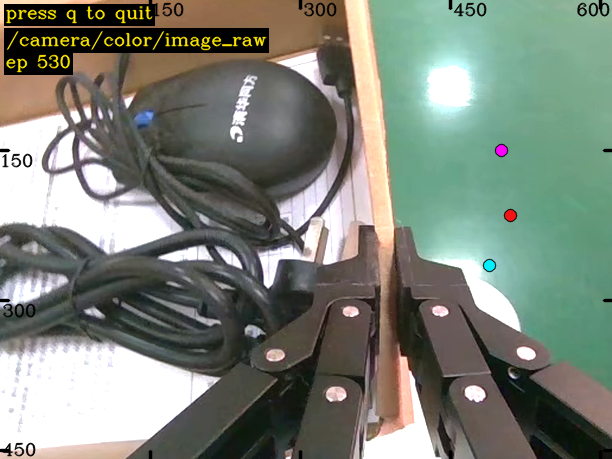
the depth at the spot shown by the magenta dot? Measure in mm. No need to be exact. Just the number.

1184

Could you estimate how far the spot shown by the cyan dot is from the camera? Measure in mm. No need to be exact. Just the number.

1064

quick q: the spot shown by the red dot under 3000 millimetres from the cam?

Yes

